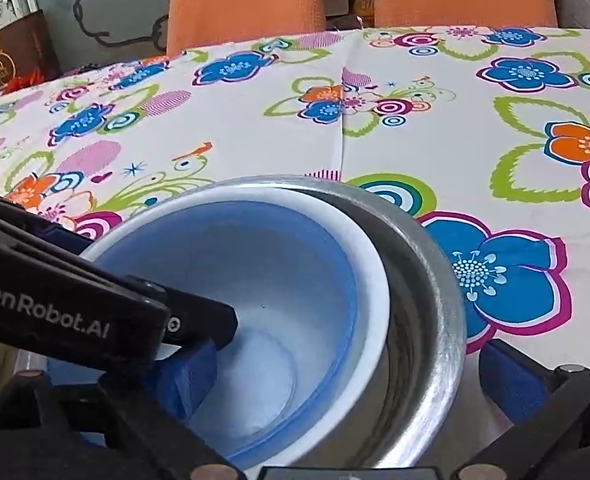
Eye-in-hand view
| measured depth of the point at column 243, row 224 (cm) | 15.7 |
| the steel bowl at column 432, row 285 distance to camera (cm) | 11.7 |
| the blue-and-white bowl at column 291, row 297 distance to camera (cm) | 15.7 |
